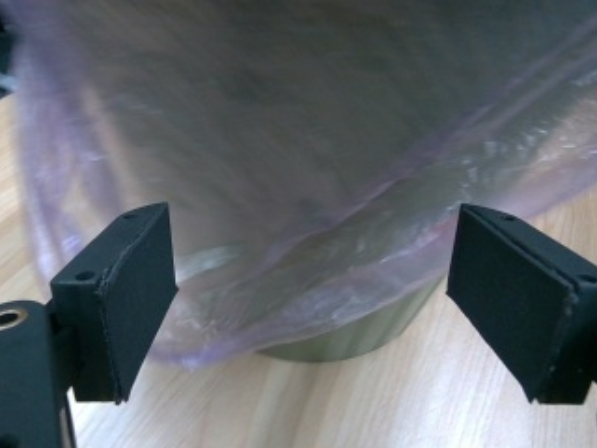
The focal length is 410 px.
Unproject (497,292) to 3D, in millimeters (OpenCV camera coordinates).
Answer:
(43, 15, 90)

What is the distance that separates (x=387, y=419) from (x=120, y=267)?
168mm

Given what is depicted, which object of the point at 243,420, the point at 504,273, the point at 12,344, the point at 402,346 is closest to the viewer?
the point at 12,344

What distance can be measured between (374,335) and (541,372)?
0.452 feet

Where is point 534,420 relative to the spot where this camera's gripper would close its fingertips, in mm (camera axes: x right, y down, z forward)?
(110, 88, 86)

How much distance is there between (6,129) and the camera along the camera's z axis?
1.134 ft

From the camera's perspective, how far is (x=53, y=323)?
6.9 centimetres

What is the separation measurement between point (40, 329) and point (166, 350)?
15.6 centimetres

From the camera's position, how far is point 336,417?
19.6 cm

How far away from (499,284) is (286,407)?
0.466ft

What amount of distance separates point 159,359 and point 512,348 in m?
0.178

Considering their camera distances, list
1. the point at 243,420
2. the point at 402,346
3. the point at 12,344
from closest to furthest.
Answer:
the point at 12,344
the point at 243,420
the point at 402,346

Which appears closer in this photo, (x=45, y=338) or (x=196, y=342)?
(x=45, y=338)

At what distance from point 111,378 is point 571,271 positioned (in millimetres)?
86

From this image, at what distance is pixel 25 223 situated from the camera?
272 millimetres

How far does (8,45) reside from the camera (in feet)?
5.855

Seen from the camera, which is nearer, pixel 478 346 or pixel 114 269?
pixel 114 269

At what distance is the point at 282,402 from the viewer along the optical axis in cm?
20.0

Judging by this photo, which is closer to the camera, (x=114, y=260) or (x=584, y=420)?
(x=114, y=260)

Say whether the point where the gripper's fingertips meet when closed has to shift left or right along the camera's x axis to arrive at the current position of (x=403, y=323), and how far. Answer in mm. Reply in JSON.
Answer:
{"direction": "right", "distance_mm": 53}

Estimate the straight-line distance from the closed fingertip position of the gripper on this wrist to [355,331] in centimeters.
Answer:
10.5

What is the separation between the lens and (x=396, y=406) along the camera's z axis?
7.92 inches

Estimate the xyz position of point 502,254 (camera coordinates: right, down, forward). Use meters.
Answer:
(0.043, 0.007, 0.088)

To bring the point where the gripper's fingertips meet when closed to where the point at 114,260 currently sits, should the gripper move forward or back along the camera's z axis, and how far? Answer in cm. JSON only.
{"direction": "back", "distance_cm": 3.9}

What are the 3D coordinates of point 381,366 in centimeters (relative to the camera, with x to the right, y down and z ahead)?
(4.3, 7.5, 21.4)

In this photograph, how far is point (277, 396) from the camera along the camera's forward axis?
0.661 ft

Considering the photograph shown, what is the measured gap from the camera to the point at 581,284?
2.76 inches
